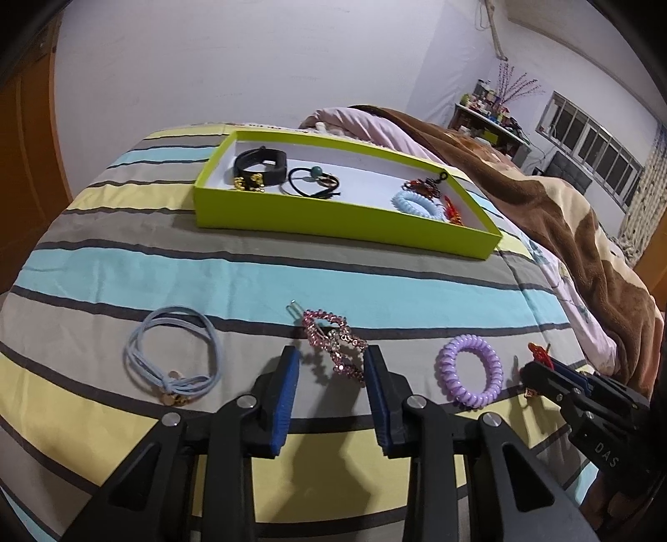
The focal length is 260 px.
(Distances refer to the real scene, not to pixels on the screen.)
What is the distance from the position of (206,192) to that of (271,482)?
172 millimetres

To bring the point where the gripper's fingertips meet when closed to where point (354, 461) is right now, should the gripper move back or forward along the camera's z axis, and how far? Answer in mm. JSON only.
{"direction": "back", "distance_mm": 31}

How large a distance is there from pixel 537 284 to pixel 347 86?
1466 millimetres

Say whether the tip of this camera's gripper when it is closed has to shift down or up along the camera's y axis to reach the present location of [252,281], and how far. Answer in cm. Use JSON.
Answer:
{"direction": "up", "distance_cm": 3.8}

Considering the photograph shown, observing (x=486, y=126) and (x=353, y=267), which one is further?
(x=486, y=126)

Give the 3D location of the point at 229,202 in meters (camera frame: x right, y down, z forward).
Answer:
(-0.068, -0.057, 0.159)

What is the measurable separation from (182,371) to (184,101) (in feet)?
3.98

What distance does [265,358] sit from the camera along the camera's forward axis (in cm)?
12.4

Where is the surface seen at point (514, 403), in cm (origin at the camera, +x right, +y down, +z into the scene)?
(13.1, 8.3, 13.4)

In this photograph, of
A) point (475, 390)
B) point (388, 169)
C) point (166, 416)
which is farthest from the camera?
point (388, 169)

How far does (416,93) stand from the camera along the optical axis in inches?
55.24

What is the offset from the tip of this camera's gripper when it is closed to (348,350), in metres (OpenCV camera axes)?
(0.010, -0.001, 0.002)

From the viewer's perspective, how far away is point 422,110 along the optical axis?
1.56 metres

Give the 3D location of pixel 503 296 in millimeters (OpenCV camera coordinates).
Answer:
(166, 9, 206)

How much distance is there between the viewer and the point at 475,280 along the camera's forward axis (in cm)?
20.7

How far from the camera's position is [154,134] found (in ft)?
0.95

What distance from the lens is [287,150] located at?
270 millimetres

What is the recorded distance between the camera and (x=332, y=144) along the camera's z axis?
274 millimetres

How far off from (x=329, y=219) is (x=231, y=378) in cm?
12.4

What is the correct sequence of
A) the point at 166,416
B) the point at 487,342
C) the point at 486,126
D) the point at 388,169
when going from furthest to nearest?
the point at 486,126 → the point at 388,169 → the point at 487,342 → the point at 166,416

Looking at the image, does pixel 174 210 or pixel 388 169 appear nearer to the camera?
pixel 174 210

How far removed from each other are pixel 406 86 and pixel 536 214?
4.668ft

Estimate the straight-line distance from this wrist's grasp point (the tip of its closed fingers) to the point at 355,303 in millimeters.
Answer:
42

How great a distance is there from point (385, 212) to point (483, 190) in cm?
56.3

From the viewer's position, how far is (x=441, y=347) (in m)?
0.15

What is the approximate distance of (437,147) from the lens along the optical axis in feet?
1.86
